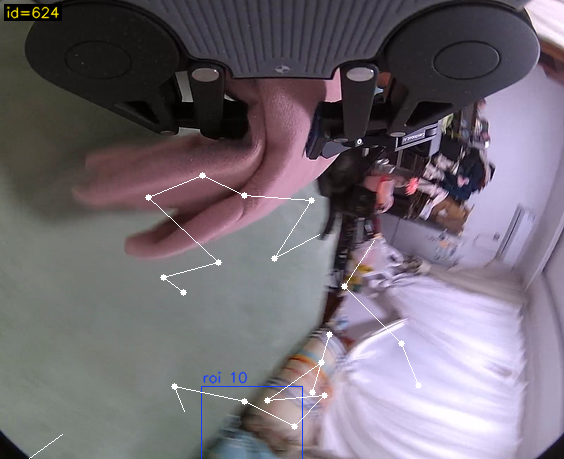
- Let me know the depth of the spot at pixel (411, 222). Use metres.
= 2.55
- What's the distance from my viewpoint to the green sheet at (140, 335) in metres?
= 0.35
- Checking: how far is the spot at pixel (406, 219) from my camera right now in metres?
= 2.56
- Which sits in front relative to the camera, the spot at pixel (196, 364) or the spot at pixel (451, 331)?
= spot at pixel (196, 364)
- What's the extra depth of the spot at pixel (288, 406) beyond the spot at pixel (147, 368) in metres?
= 0.57
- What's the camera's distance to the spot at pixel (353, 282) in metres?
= 1.54
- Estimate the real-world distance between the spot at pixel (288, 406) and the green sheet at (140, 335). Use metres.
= 0.93
